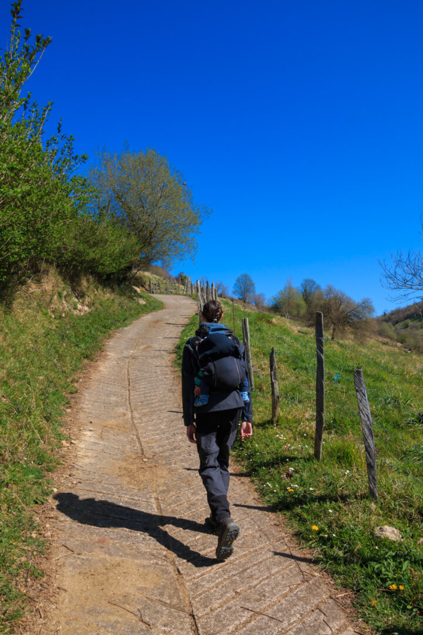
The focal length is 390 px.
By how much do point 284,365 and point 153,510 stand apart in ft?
20.5

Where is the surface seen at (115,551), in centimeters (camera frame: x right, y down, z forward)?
(-91, 221, 369)

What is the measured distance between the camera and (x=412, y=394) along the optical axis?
9805mm

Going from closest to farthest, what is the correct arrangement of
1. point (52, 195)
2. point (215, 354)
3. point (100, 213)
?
point (215, 354)
point (52, 195)
point (100, 213)

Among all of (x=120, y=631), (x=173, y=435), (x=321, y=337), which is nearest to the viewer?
(x=120, y=631)

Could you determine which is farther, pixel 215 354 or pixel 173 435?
pixel 173 435

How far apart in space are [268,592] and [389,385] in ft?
27.3

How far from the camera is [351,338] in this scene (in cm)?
2803

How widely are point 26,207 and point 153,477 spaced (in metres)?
6.33

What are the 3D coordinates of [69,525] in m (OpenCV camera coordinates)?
(-1.46, 2.14, 4.02)

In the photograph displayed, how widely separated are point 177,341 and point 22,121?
8.34m

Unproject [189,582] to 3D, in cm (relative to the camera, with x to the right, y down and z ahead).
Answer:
(-19, 226, 333)

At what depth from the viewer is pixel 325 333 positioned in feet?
94.4

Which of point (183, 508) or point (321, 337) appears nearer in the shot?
point (183, 508)

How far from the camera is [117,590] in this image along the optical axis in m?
3.17

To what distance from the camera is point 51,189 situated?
952cm

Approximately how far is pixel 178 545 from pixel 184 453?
2243 millimetres

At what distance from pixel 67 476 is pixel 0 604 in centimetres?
221

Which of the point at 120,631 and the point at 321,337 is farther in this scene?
the point at 321,337

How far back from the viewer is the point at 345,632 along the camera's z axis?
109 inches

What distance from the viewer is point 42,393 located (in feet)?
23.0

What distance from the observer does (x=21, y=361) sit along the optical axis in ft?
24.4

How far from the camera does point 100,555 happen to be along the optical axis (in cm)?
360
